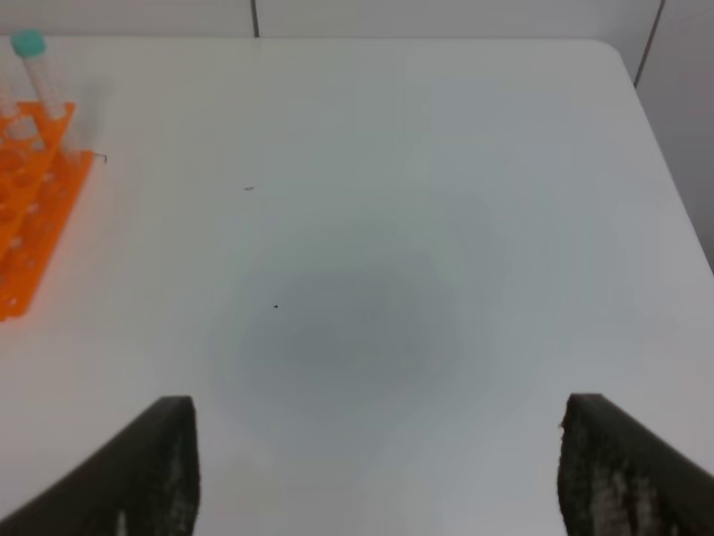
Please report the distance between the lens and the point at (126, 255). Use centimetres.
around 50.0 centimetres
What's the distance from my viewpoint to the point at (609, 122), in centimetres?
around 62.7 centimetres
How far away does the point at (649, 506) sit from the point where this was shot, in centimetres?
around 8.9 centimetres
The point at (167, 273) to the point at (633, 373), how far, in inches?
around 12.8 inches
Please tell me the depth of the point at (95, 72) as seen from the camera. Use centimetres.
around 65.6 centimetres
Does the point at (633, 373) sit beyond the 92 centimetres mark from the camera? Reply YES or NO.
NO
